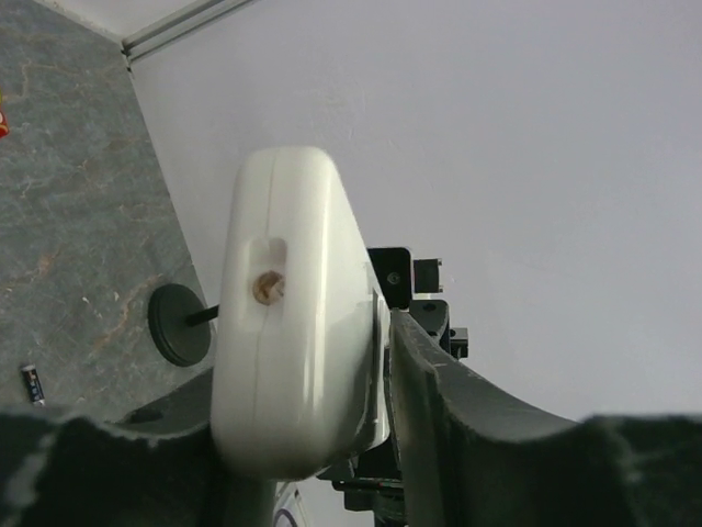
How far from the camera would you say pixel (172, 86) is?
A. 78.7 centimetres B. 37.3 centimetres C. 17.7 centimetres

A

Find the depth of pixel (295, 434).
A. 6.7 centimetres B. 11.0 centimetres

A

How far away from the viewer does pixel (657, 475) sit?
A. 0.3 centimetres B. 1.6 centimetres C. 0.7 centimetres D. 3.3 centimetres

D

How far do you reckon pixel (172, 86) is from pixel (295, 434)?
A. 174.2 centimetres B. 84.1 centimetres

B

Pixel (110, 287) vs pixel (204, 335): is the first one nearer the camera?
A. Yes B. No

A

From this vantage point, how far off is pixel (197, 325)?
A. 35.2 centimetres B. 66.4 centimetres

B

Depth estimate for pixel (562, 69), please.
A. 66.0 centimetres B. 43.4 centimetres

A

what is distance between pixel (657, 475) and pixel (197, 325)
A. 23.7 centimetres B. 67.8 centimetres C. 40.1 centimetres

B

